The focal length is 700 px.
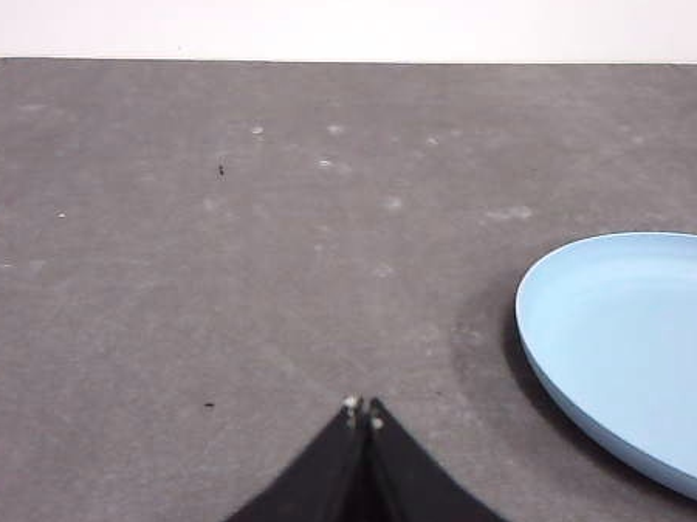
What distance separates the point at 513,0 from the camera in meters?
0.751

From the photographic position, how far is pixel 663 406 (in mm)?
303

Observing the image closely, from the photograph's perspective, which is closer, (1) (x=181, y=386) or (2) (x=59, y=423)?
(2) (x=59, y=423)

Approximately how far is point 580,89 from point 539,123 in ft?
0.397

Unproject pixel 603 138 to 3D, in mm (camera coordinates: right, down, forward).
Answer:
(216, -104, 598)

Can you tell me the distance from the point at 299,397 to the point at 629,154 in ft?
1.283

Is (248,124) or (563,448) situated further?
(248,124)

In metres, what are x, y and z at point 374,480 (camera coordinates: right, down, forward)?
(0.004, 0.033, 0.104)

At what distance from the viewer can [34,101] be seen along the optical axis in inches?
24.20

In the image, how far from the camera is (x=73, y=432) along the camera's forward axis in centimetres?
28.3

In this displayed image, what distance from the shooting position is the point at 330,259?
40.8cm

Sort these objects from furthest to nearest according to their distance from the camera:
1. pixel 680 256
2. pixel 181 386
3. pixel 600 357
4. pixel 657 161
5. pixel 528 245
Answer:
pixel 657 161 → pixel 528 245 → pixel 680 256 → pixel 600 357 → pixel 181 386

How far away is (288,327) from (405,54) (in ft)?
1.636

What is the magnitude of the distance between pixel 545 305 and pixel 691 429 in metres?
0.089

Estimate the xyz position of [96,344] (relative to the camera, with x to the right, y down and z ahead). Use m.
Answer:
(-0.117, 0.039, 0.331)

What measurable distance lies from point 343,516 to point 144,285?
0.300m

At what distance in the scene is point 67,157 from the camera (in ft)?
1.692

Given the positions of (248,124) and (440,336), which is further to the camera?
(248,124)

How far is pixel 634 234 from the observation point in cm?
39.5

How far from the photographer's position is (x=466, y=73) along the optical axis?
0.741 m

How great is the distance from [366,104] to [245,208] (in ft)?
0.764

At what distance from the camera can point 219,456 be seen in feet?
0.902

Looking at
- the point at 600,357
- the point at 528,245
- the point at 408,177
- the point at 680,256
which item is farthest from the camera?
the point at 408,177
